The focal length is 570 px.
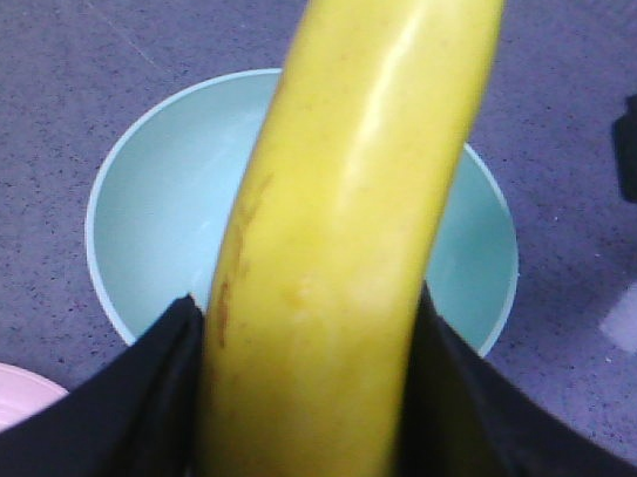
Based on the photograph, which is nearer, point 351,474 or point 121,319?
point 351,474

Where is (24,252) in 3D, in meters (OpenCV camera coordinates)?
(-0.175, 0.008, 0.343)

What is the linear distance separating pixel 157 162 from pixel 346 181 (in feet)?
0.727

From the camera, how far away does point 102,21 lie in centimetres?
47.0

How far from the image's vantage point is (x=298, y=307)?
0.313ft

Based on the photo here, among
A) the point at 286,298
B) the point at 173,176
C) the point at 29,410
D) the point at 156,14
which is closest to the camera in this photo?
the point at 286,298

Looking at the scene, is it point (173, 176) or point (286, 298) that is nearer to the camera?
point (286, 298)

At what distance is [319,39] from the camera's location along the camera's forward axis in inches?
4.07

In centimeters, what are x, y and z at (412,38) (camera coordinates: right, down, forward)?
(1.6, -3.5, 9.9)

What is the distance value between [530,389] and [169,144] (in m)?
0.247

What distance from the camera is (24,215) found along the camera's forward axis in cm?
35.7

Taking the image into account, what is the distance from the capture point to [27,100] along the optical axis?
411mm

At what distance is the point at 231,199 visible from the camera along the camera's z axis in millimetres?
352

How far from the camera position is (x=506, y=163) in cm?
44.2

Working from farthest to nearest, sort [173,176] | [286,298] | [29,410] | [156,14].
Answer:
[156,14] → [173,176] → [29,410] → [286,298]

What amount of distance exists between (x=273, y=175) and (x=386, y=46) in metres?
0.030

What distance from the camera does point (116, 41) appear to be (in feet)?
1.505

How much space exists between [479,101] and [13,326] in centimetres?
29.4

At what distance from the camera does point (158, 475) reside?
0.292 feet

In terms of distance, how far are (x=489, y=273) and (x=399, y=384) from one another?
19.4cm

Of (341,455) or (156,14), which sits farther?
(156,14)

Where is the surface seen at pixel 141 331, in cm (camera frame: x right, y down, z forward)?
(-7.3, 3.8, 23.9)

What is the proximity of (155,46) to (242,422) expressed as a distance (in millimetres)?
426
